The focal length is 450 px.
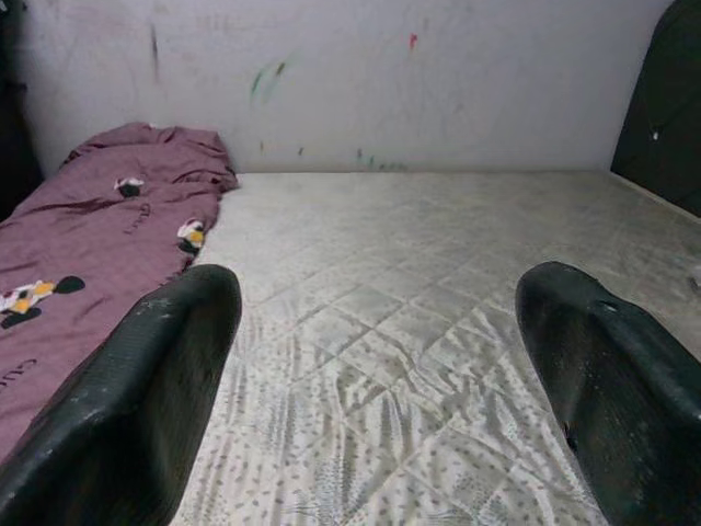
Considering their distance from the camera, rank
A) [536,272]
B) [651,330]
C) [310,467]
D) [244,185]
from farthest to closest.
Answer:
[244,185]
[310,467]
[536,272]
[651,330]

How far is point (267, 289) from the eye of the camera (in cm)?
80.7

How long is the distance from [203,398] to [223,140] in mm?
1318

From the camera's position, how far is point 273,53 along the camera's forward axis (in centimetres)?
119.9

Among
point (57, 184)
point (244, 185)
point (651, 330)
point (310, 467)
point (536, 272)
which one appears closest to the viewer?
point (651, 330)

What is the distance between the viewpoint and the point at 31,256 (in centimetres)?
83.7

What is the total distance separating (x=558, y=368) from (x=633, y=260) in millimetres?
1002

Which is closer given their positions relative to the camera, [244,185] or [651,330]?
[651,330]

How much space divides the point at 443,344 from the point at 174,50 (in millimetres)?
1041

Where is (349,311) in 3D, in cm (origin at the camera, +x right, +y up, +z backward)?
(-0.7, -7.9, -75.4)

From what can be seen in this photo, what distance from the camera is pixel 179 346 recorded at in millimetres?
71

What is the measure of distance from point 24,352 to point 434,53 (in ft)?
3.804

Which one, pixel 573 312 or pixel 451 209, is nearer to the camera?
pixel 573 312

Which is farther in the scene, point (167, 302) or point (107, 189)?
point (107, 189)

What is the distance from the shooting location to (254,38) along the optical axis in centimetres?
117.8

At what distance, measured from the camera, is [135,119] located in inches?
48.95

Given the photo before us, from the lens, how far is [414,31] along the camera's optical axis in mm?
1201

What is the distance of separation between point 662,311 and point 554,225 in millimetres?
347

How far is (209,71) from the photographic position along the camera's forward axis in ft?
3.954

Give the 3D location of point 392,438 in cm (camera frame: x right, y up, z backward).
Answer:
(4.7, -21.1, -54.0)

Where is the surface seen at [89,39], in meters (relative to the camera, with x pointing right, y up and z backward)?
(-0.682, 0.580, -1.141)

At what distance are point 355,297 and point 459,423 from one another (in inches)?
11.86

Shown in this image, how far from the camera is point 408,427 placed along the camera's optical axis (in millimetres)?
555
